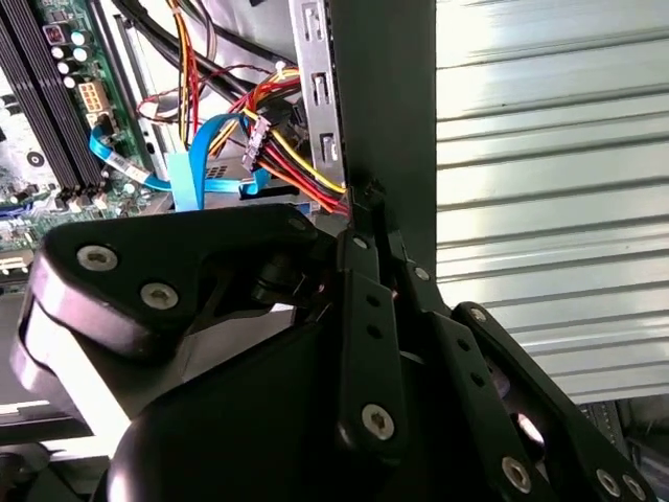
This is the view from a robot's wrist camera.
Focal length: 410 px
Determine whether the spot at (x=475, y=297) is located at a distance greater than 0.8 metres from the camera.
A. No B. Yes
A
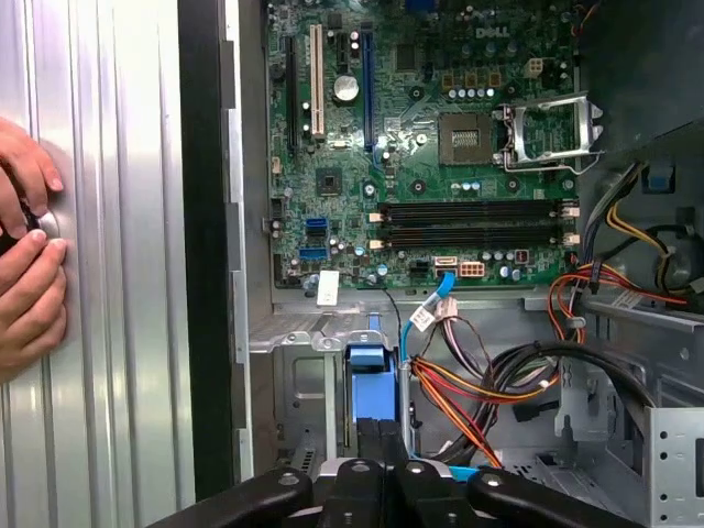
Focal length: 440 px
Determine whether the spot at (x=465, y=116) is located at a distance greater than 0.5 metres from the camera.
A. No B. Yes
A
